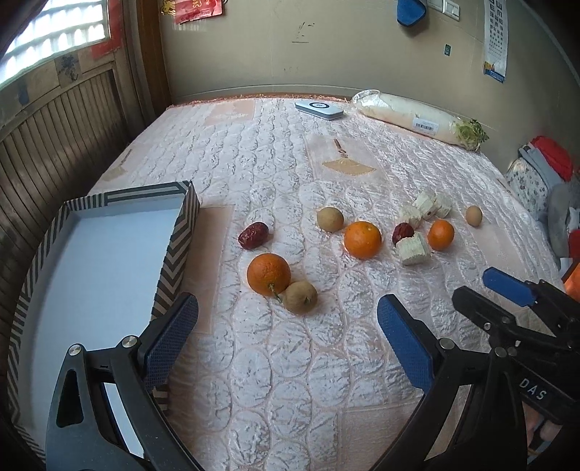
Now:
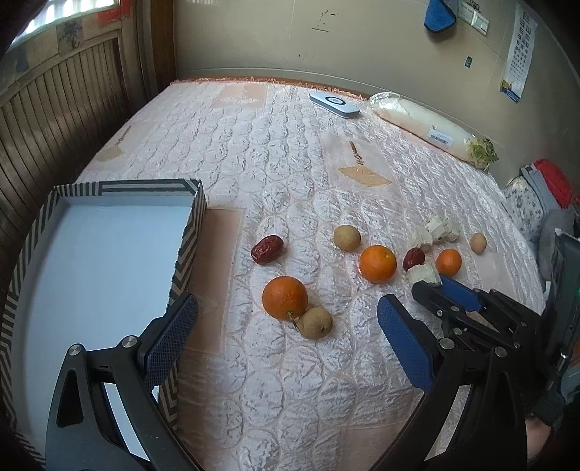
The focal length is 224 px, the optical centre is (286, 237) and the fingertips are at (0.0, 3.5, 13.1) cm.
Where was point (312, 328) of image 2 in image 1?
[294, 299]
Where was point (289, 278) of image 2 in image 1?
[270, 254]
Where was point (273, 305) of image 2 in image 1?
[255, 279]
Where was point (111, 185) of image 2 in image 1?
[115, 195]
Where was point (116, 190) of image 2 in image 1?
[119, 199]
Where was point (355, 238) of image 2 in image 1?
[336, 217]
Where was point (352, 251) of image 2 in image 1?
[337, 232]
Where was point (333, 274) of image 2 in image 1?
[319, 254]
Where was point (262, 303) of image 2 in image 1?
[247, 280]
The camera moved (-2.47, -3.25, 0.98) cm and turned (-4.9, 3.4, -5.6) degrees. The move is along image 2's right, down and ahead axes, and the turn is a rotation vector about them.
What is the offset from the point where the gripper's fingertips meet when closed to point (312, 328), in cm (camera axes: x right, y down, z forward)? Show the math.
Match in image 1: (294, 299)
Lens distortion: too large to triangulate
Depth: about 14.4 cm
Right of the camera: about 1.8 cm
Down from the camera: about 6.3 cm
From the fingertips = (right, down, depth) - fingertips = (1.8, 6.3, 14.4) - (0.0, 3.5, 13.1) = (1.8, 2.8, 1.3) cm
Would closing now pinch that exact spot? no
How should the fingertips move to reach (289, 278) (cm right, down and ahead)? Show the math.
Match in image 1: (270, 254)
Lens distortion: small
Corrected for the turn = (270, 254) rotated by (4.9, -3.4, 5.6) degrees = (256, 233)
Disparity in y = 233 - 278 = -45 px
Pixels from centre = 233 - 237 = -4 px
Depth = (focal length * move down - pixels from centre * move ahead) / disparity = (224 * (-3.25) - (-4) * 0.98) / (-45) = (-728 - (-3.92)) / (-45) = -724.08 / (-45) = 16.1 cm
Right of the camera = (x - centre x) * depth / focal length = (289 - 286) * 16.1 / 224 = 0.2 cm
Down from the camera = (y - centre y) * depth / focal length = (278 - 237) * 16.1 / 224 = 2.9 cm
From the fingertips = (right, down, depth) - fingertips = (0.2, 2.9, 16.1) - (0.0, 3.5, 13.1) = (0.2, -0.6, 3.0) cm
Would closing now pinch that exact spot? no
